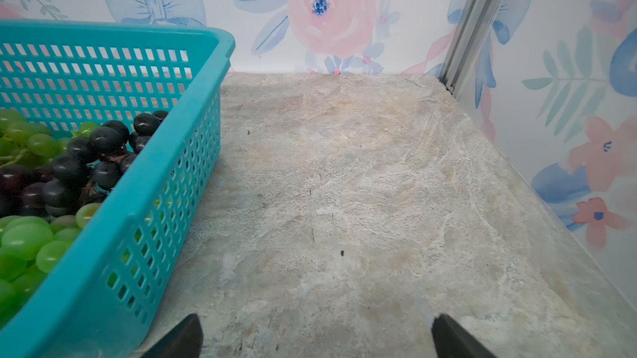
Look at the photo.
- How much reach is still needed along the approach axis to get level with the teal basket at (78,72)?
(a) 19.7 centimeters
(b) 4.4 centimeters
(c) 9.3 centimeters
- (a)
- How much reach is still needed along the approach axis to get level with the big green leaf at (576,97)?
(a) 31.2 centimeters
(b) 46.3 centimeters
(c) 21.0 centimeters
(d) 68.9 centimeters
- (c)
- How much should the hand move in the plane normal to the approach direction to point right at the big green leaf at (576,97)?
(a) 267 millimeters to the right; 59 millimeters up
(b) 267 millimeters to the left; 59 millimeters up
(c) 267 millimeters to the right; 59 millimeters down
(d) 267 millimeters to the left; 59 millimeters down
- (a)
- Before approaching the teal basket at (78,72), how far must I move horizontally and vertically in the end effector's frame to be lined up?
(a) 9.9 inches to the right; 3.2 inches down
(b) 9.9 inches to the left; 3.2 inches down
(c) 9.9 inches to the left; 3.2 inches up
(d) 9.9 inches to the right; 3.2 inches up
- (c)
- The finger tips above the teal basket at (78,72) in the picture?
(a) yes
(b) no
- (b)
